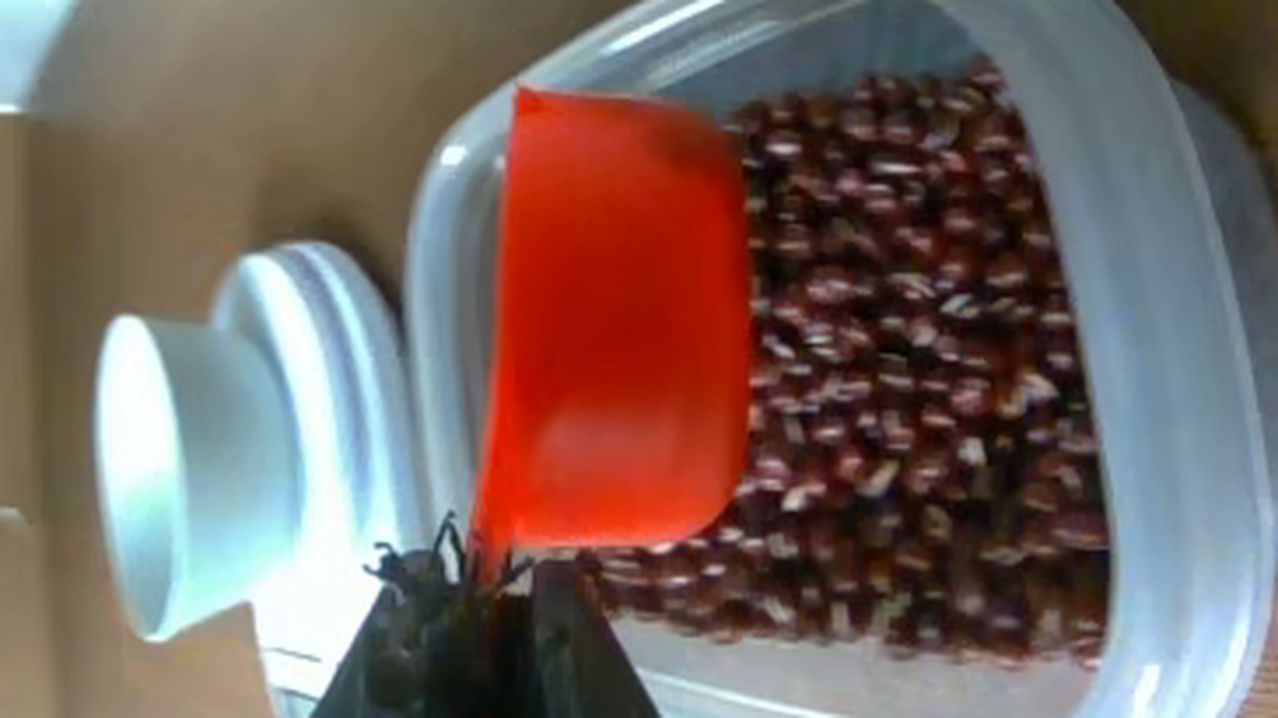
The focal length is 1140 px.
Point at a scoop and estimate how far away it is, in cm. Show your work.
Position in the image: (624, 302)
Edges: (604, 545), (644, 102)
Apparent span = sqrt((644 - 604)**2 + (545 - 102)**2) = 445 px
Physical span ~ 5.0 cm
Depth = focal length * physical span / apparent span = 1140 * 5.0 / 445 = 12.8 cm
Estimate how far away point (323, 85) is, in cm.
48.5
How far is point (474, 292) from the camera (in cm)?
24.4
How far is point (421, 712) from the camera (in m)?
0.067
